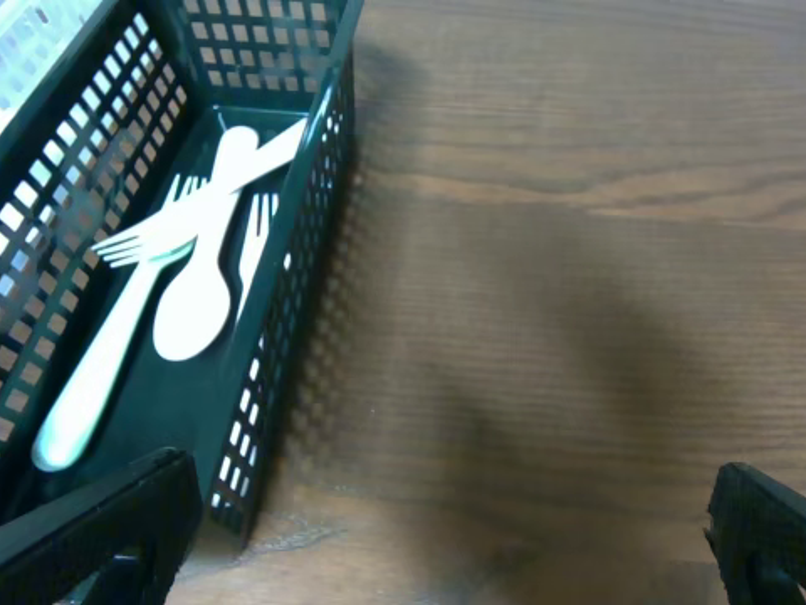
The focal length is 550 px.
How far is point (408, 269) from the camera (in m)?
0.291
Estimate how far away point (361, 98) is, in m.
0.363
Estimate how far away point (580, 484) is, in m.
0.233
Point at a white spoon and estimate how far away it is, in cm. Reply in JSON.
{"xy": [195, 299], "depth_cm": 26.4}
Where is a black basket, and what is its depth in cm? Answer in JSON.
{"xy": [177, 69], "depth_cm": 32.2}
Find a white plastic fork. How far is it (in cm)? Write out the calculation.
Position in the image: (69, 426)
Endpoints: (45, 470), (162, 250)
Apparent size = sqrt((162 - 45)^2 + (470 - 250)^2) = 249 px
Real size: about 11.1 cm
Depth = focal length * real size / apparent size = 550 * 11.1 / 249 = 24.5 cm
